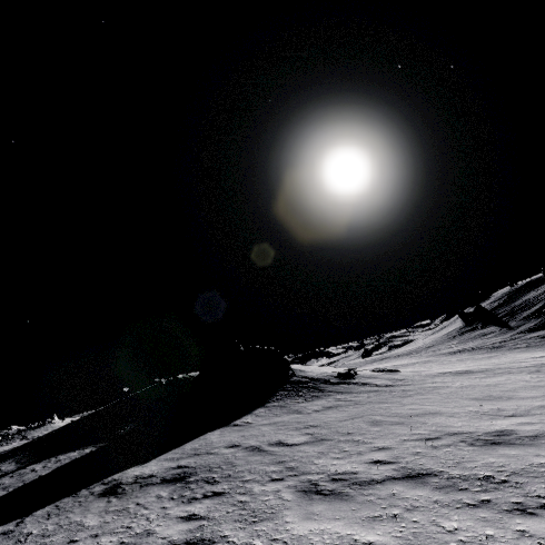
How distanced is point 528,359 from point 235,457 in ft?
86.9

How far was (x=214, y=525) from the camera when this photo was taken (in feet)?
19.5

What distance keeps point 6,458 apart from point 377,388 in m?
22.0

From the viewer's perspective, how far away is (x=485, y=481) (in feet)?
20.3

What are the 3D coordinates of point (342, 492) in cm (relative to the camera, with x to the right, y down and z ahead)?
(122, 401, 652)

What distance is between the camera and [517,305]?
58552mm

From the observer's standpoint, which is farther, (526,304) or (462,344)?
(526,304)

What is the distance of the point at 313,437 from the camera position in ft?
36.3

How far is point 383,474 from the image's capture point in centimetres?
715

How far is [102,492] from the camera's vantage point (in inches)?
362

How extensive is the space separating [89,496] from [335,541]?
298 inches

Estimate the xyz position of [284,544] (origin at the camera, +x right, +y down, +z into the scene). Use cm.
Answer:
(14, 381, 492)

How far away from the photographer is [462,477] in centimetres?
645

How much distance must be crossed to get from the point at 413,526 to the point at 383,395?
1296 centimetres

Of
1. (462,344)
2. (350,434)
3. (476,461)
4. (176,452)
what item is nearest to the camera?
(476,461)

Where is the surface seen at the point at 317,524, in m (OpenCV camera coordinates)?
(0.65, 3.83, 5.39)

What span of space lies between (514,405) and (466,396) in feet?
8.75

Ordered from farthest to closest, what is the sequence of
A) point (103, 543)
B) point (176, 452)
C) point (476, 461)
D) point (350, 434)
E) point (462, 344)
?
point (462, 344), point (176, 452), point (350, 434), point (476, 461), point (103, 543)

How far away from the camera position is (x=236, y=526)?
18.9 ft

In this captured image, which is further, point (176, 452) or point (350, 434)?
point (176, 452)

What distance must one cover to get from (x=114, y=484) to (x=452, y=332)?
68.5 metres

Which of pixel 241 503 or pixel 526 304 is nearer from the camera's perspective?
pixel 241 503

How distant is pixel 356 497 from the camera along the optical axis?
20.3ft
